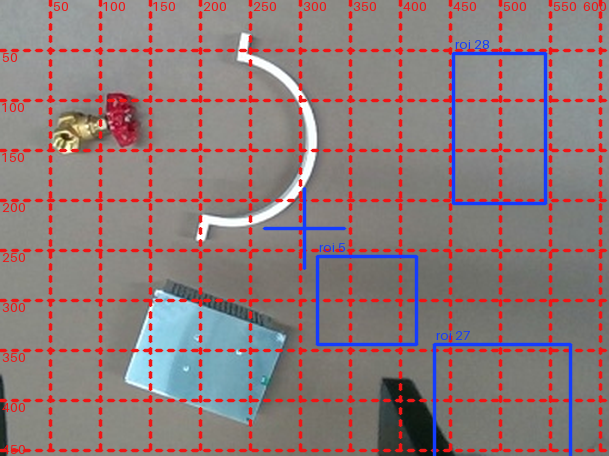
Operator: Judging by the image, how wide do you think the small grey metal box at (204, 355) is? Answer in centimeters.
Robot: Looks like 13.1 cm.
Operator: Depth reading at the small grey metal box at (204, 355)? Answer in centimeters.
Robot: Approximately 60.3 cm.
